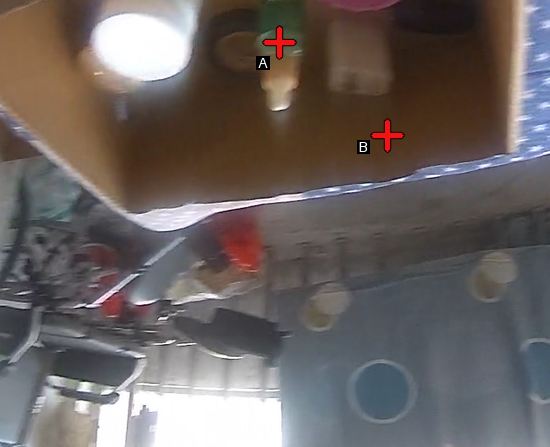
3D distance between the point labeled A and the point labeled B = 11.1 centimeters
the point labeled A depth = 32.5 centimeters
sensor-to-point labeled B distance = 37.9 centimeters
